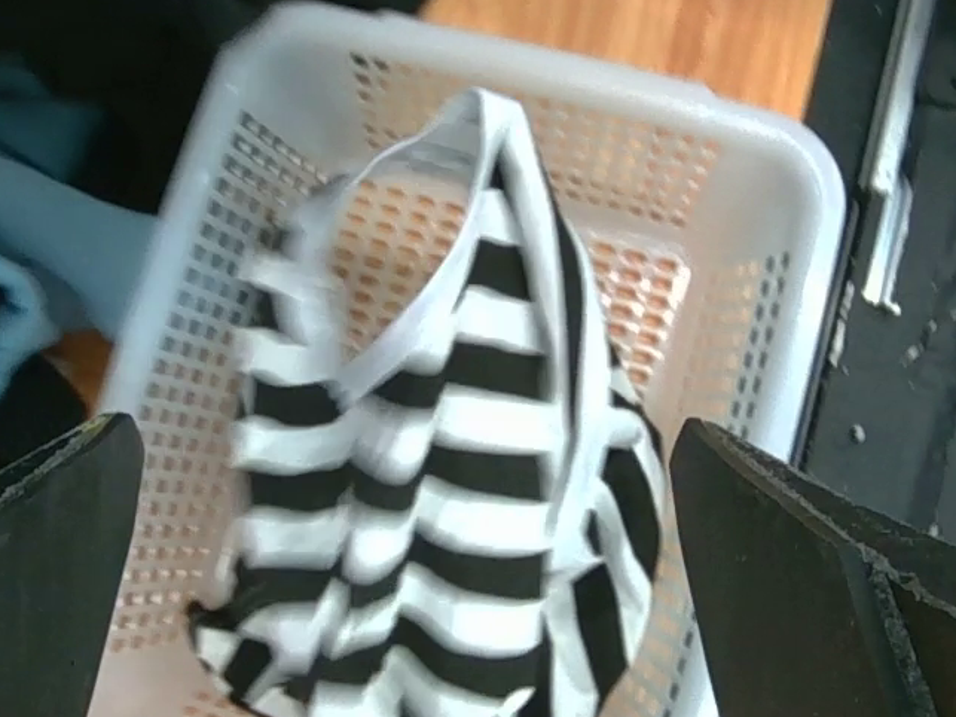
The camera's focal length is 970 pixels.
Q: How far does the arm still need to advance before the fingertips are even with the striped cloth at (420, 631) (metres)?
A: Still 0.06m.
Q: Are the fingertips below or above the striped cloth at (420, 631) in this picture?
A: In the picture, the fingertips are above the striped cloth at (420, 631).
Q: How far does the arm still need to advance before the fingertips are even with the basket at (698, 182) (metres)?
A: Still 0.24m.
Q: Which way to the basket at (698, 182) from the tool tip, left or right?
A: right
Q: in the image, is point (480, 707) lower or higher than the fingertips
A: In the image, point (480, 707) appears lower than the fingertips.
